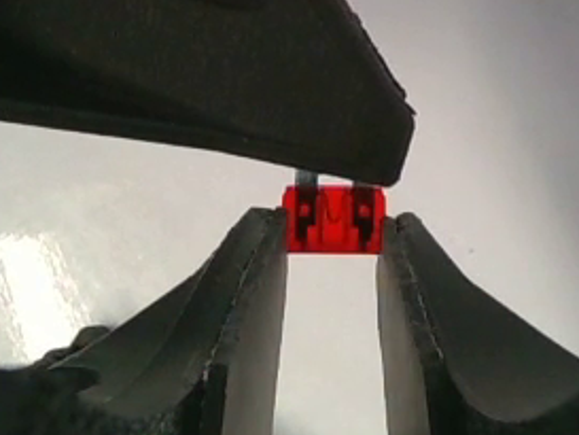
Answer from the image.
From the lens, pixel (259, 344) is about 99 mm away.
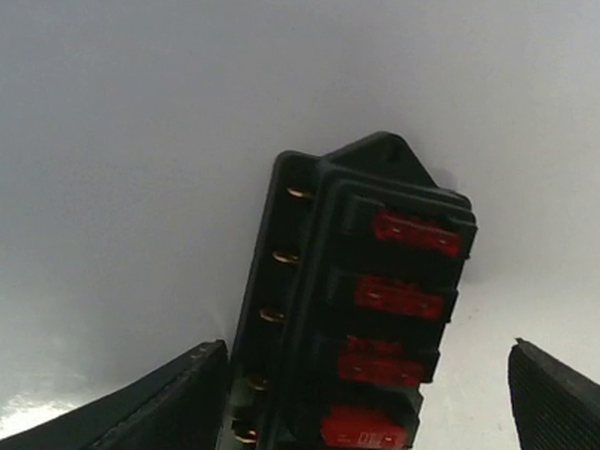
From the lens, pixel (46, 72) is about 133 mm away.
